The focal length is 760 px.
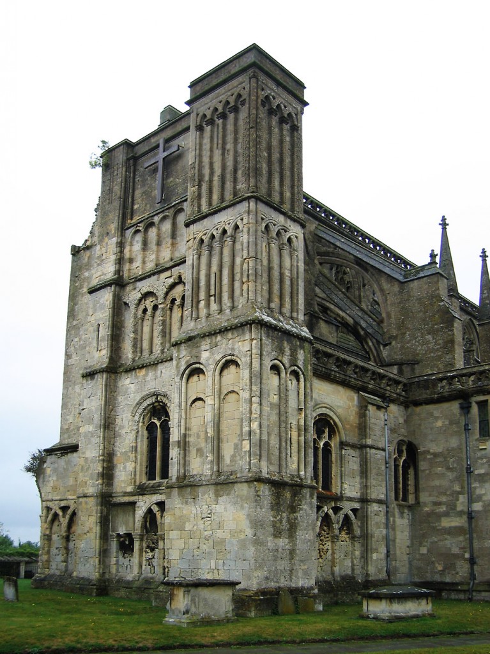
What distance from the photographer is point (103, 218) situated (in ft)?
92.1

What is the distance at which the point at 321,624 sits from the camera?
1588 centimetres

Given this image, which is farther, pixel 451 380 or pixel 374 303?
pixel 374 303

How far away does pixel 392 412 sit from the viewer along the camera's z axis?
2684 centimetres

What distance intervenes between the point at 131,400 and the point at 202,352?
4660 mm

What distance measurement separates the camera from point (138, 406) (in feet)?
80.0

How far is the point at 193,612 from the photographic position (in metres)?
15.3

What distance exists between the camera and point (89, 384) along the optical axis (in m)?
25.9

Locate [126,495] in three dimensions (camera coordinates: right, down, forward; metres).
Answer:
(-3.74, 5.32, 23.83)

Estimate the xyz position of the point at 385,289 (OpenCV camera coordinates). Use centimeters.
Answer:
(588, -156, 3169)

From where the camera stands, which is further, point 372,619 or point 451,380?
point 451,380

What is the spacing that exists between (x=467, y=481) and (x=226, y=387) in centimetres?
1000

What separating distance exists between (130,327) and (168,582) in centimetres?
1195

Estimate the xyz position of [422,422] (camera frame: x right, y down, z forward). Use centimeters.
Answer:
(638, 343, 2722)

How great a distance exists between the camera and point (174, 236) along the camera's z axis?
2528 cm

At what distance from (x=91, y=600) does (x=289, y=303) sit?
10247 mm

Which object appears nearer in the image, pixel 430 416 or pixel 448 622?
pixel 448 622

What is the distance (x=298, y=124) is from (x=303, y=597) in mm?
13978

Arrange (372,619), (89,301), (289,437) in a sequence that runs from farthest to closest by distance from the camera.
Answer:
(89,301)
(289,437)
(372,619)

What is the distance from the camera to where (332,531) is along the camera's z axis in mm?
22953

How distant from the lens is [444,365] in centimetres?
2861

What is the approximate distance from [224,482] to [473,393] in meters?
10.7

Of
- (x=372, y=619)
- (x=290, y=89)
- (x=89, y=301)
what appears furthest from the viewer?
(x=89, y=301)
